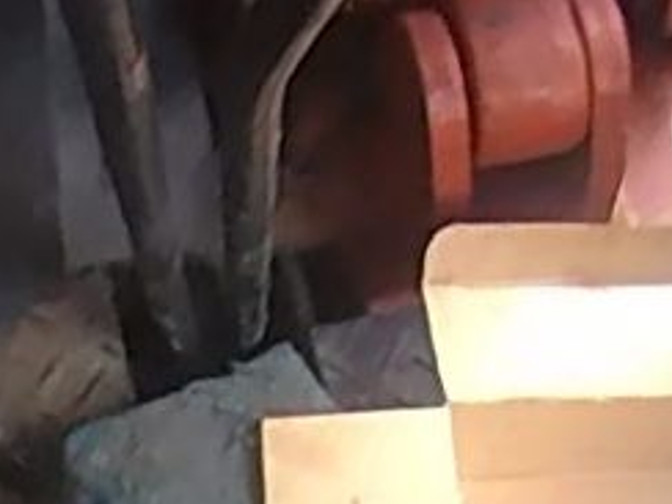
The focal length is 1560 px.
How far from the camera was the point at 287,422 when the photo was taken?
581mm

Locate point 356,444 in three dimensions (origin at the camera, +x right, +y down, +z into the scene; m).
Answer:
(0.008, 0.072, 0.576)

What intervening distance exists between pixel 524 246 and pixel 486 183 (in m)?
0.039

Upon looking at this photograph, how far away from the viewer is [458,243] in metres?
0.637

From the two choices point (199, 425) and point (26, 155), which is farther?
point (26, 155)

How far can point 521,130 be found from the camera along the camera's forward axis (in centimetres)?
65.6

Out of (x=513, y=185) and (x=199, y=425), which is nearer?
(x=199, y=425)

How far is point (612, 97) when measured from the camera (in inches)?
25.99

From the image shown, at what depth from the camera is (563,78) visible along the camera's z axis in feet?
2.132

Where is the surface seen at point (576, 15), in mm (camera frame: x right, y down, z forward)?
(99, -97, 653)

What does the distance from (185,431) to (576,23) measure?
234 millimetres

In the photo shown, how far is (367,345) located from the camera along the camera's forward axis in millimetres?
683

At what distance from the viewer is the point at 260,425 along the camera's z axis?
59.0 cm

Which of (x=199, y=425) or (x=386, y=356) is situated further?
(x=386, y=356)

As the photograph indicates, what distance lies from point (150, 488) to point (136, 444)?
2.0cm

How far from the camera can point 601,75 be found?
65.2 cm

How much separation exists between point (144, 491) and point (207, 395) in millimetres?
51

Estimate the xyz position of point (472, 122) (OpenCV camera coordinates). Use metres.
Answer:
(0.056, -0.053, 0.647)

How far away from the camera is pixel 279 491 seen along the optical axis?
56.4 cm

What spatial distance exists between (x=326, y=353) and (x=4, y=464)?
14.6 centimetres

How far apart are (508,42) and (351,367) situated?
154 mm
